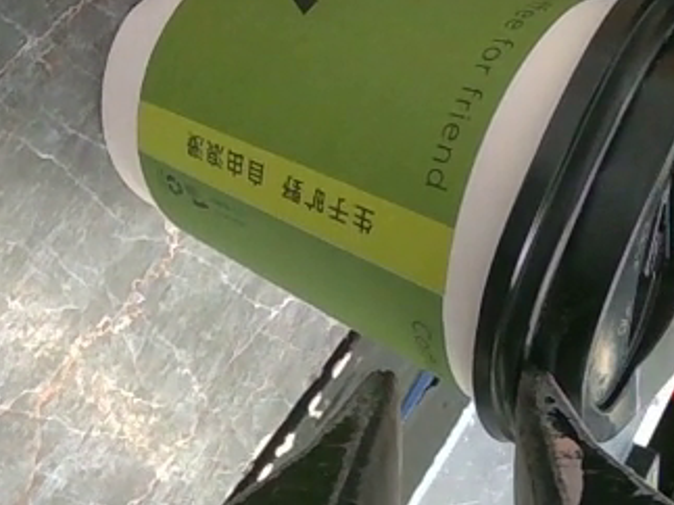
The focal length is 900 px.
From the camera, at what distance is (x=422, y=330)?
0.501 feet

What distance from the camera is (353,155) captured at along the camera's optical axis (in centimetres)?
15.3

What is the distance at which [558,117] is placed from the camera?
133mm

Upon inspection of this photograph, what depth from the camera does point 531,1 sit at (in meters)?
0.153

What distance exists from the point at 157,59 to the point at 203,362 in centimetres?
10.0

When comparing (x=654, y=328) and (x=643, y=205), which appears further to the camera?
(x=654, y=328)

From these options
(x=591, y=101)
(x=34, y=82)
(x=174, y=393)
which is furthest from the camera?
(x=174, y=393)

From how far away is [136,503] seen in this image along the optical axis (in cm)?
25.4

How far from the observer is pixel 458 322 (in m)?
0.145

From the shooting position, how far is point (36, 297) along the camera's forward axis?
0.204 meters

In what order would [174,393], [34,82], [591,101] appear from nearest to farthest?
1. [591,101]
2. [34,82]
3. [174,393]

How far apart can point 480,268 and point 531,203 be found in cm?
1.3

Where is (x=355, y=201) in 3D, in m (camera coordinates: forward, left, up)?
(0.153, -0.004, 0.009)

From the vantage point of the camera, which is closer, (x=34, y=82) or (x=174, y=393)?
(x=34, y=82)

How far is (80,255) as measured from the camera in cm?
21.0

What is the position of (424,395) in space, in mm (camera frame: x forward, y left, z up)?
(377, -38, -60)

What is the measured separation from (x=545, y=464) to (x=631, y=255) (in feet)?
0.167

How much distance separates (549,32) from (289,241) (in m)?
0.060

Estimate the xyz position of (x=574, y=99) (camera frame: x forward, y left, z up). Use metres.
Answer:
(0.133, -0.036, 0.023)

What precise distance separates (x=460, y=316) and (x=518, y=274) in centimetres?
1.4

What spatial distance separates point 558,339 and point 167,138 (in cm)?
8.9

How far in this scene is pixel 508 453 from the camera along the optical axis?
503 millimetres

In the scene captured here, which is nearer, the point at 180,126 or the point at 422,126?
the point at 422,126
